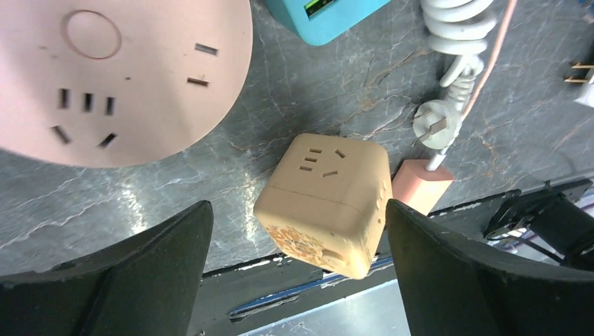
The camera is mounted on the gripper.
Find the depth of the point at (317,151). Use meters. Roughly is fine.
~0.16m.
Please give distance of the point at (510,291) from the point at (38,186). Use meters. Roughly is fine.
~0.19m.
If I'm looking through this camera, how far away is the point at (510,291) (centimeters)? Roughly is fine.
~6cm.
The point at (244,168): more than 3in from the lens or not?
Yep.
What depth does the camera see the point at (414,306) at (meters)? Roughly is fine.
~0.11m.
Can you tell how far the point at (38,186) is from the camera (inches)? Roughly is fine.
~6in.
